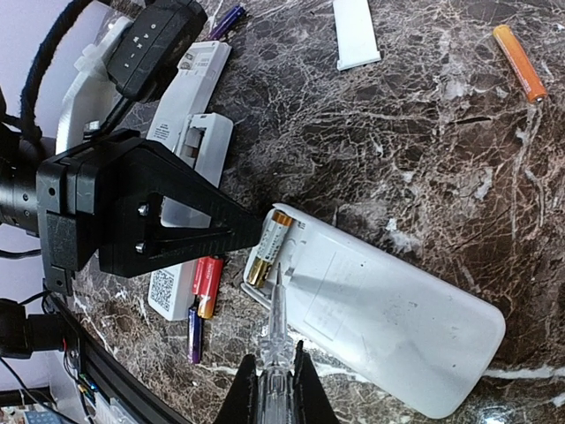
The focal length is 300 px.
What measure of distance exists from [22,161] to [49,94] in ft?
1.888

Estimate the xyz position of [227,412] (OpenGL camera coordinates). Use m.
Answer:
(-0.011, -0.048, -0.061)

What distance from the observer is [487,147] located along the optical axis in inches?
4.43

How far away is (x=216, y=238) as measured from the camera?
0.516 ft

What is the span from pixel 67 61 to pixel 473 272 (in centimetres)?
79.3

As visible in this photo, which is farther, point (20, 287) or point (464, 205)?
point (20, 287)

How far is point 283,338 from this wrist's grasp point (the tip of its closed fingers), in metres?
0.011

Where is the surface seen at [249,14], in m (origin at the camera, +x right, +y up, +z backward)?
(-0.021, 0.168, -0.219)

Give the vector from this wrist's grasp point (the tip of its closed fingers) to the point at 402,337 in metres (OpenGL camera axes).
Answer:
(0.052, 0.000, -0.016)

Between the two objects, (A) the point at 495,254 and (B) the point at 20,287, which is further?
(B) the point at 20,287

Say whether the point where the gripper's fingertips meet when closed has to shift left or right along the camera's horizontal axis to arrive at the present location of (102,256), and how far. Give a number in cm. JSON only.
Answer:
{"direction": "left", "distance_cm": 8.9}

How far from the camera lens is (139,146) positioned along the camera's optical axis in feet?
0.468

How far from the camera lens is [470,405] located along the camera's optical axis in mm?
100

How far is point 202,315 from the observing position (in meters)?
0.192

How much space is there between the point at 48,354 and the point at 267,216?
0.669 metres

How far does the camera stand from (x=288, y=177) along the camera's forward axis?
0.176 metres

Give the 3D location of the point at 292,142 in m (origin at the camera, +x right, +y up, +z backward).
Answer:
(0.011, 0.042, -0.177)

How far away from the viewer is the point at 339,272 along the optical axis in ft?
0.432

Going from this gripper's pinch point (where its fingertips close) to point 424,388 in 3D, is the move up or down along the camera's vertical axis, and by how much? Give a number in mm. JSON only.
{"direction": "down", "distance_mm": 21}

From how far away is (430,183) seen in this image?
0.420ft

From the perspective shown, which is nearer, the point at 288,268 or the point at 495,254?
the point at 495,254

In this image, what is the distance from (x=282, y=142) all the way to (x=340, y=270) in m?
0.088

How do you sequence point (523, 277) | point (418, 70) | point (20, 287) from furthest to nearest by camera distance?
point (20, 287) → point (418, 70) → point (523, 277)

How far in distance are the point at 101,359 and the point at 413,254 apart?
37.2 centimetres

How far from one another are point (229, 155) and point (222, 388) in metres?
0.165

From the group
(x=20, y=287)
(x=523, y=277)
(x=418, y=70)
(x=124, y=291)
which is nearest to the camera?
(x=523, y=277)

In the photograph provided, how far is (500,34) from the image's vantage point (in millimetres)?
101
